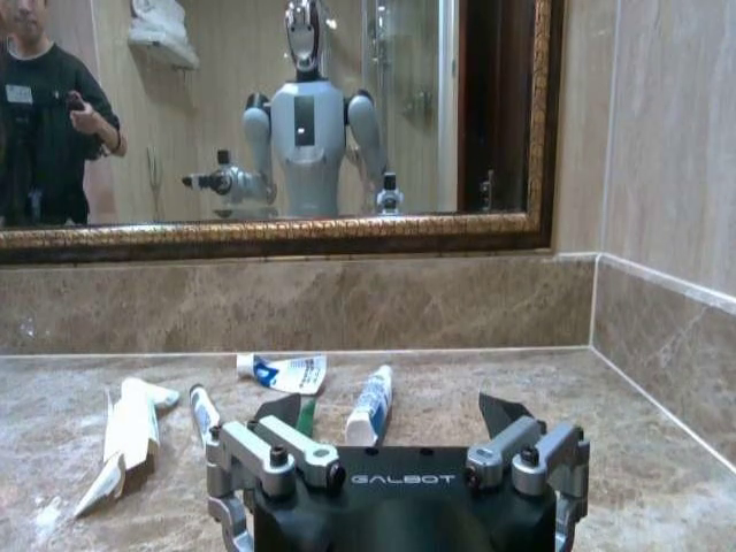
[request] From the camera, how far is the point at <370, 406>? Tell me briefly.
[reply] It's 39.4cm away.
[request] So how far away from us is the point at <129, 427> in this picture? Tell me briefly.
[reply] The depth is 37.9cm.
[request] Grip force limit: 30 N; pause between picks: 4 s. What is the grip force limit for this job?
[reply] 30 N
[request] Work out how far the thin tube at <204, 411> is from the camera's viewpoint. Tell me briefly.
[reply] Estimated at 43.9cm.
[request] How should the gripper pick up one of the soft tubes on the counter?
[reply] Close the jaws gently around the tube so that it isn't squeezed hard enough to push out what's inside.
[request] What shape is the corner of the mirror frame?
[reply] The corner is square, with two straight sides meeting at about a right angle.
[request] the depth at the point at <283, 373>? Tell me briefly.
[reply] Around 51.3cm.
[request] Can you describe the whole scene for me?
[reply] A robot gripper is held over a brown stone counter with some tubes and a crumpled white item lying on it. Behind the counter is a framed mirror, which reflects a pale robot and a person in a dark top.
